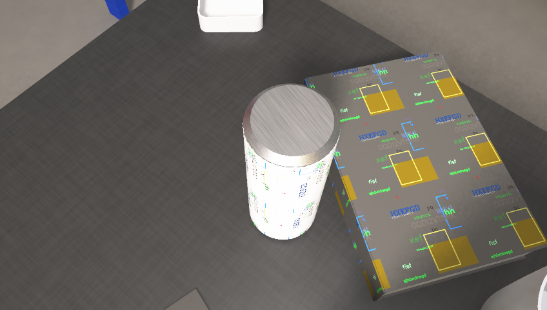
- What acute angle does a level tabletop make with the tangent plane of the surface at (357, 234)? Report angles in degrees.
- 90°
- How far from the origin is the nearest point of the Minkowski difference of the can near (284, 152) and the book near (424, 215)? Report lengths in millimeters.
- 19 millimetres
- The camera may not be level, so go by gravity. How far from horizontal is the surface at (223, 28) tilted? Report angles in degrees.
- 90°
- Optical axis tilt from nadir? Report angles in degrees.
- 28°
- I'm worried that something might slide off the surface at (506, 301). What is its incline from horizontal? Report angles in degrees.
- 88°
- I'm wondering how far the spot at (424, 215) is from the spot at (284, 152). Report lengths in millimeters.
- 146 millimetres
